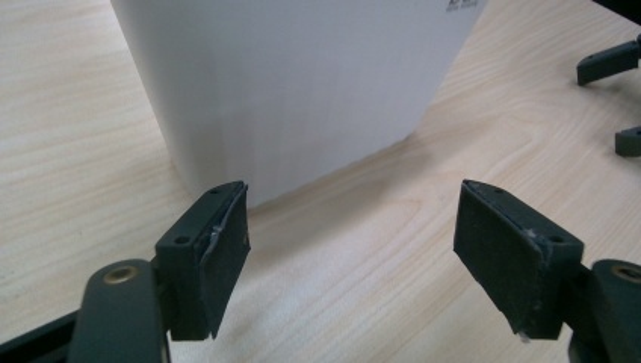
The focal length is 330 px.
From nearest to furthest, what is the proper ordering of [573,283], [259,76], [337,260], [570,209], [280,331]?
1. [573,283]
2. [259,76]
3. [280,331]
4. [337,260]
5. [570,209]

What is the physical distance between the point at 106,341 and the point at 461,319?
14.6 centimetres

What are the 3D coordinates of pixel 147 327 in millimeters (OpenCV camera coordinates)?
(-27, 23, 51)

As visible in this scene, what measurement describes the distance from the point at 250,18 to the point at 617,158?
11.09 inches

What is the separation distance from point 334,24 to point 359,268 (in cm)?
10.6

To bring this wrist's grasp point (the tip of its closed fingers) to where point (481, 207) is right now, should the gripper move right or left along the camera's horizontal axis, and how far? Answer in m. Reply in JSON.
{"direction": "right", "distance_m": 0.032}

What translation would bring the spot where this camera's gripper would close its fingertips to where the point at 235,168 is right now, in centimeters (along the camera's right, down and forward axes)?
(-4.3, -1.3, 1.6)

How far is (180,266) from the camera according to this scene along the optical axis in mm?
65

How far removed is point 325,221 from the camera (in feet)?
0.549

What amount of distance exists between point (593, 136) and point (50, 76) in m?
0.374

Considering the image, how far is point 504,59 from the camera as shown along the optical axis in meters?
0.293

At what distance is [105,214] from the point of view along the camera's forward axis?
150mm

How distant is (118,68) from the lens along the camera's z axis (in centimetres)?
20.8

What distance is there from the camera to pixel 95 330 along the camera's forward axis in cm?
5.0

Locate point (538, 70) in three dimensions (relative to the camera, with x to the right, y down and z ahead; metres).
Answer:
(0.196, -0.100, 0.293)

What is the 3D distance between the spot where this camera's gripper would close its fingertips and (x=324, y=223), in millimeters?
55

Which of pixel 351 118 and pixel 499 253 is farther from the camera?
pixel 351 118

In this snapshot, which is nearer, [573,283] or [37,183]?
[573,283]

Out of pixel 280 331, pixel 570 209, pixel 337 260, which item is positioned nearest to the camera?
pixel 280 331

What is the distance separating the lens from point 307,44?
0.099 m

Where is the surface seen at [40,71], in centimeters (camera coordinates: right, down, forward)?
(-16.8, -6.6, 19.5)

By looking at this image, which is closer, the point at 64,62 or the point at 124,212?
the point at 124,212

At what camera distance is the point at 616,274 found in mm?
60

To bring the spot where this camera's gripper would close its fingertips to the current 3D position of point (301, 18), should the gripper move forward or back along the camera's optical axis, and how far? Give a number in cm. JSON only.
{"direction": "back", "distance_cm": 2.3}

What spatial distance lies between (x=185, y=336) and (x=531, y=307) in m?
0.074

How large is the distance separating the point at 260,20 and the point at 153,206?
0.363 feet

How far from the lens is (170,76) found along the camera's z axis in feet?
0.303
